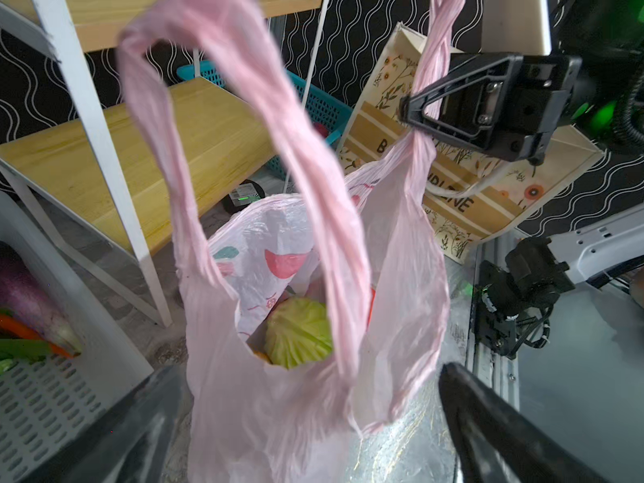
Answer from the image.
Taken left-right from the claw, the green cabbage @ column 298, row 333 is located 1.3 cm left.
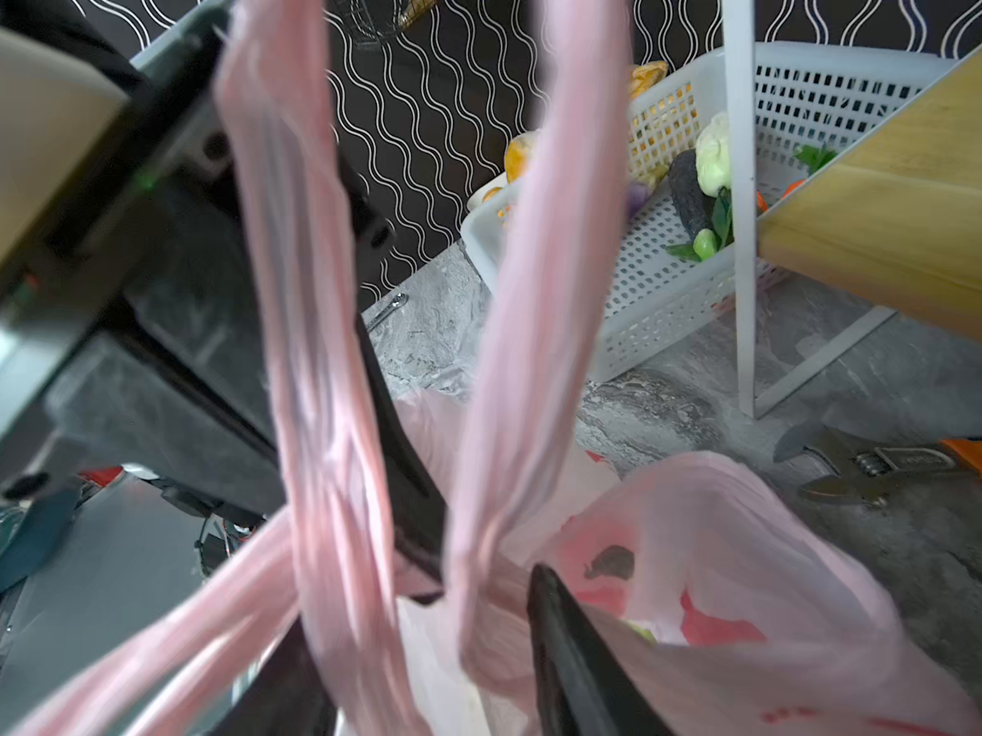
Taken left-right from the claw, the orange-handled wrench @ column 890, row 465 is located 28.2 cm right.
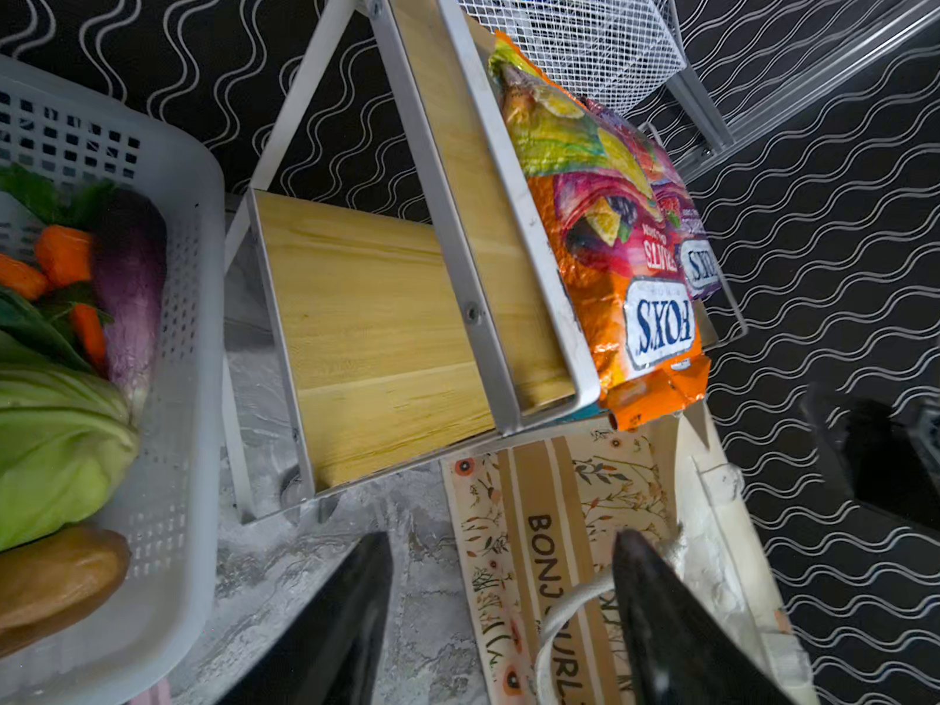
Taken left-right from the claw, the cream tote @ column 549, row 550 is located 4.7 cm right.
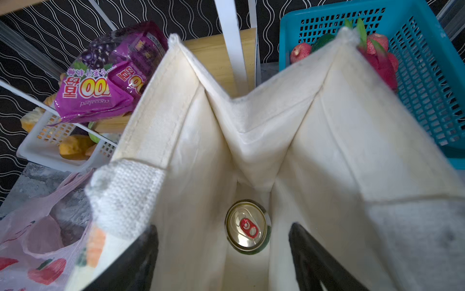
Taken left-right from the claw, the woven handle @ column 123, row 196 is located 5.3 cm left.
